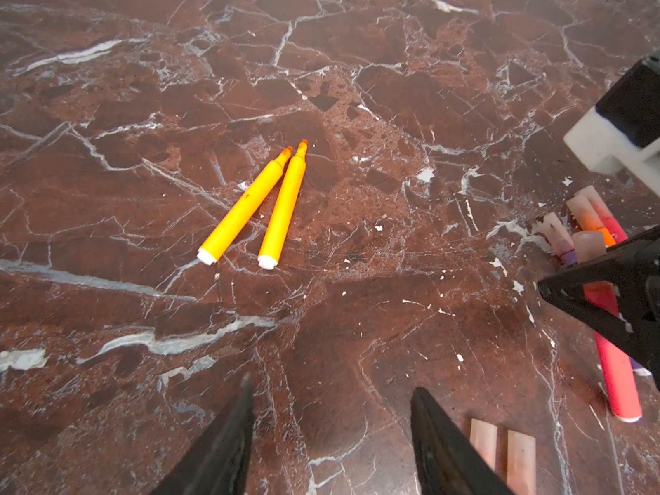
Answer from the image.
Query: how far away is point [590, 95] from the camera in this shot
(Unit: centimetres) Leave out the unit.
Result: 35.4
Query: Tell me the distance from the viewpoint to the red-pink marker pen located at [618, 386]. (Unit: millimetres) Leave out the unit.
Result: 202
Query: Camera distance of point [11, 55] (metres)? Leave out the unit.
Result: 0.277
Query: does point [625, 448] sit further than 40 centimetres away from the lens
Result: No
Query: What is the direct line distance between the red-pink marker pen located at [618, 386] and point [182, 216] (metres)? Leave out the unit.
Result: 0.354
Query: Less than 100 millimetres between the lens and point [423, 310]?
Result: No
